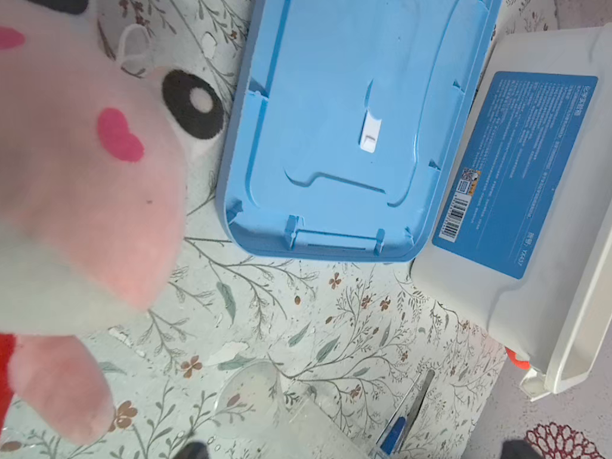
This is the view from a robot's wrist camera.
teleop here, will the blue printed label fit between the pads at 2 inches open?
A) No B) Yes
Answer:
A) No
The pink plush — depth?
A) 15.7 inches B) 30.6 inches C) 8.1 inches D) 4.2 inches
Answer:
D) 4.2 inches
Please estimate how far the white bin near x=547, y=311 lies from the blue printed label near x=531, y=114.
A) 14.2 inches B) 3.3 inches C) 1.6 inches D) 6.9 inches
Answer:
D) 6.9 inches
What depth does the camera see the blue printed label at?
A) 3.4 inches B) 7.1 inches C) 15.1 inches
Answer:
C) 15.1 inches
